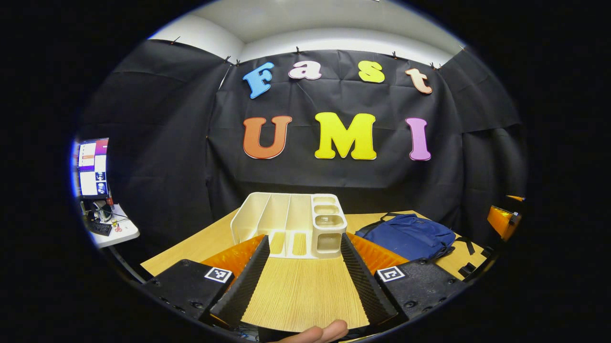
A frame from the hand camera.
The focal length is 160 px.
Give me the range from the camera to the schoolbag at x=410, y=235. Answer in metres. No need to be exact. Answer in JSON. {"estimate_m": 0.37}
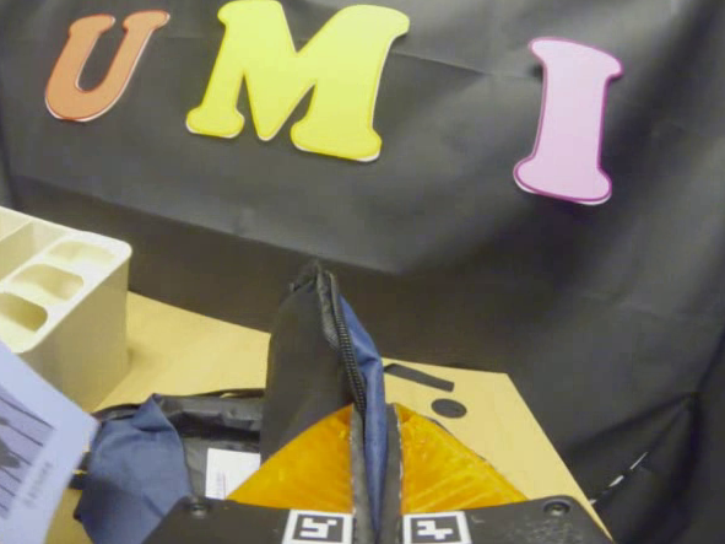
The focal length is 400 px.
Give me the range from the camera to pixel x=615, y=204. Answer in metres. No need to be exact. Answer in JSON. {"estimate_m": 0.54}
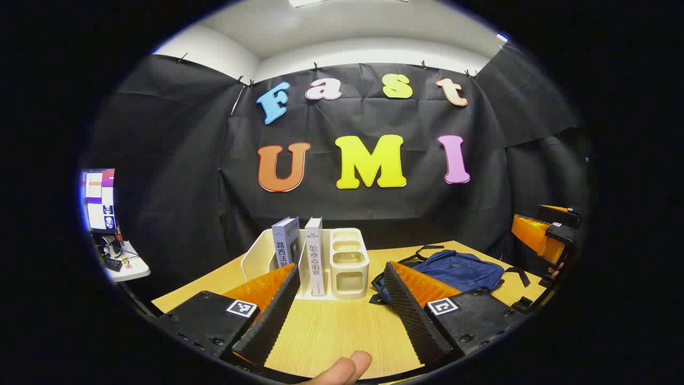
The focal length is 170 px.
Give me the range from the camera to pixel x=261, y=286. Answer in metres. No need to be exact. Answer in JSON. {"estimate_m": 0.10}
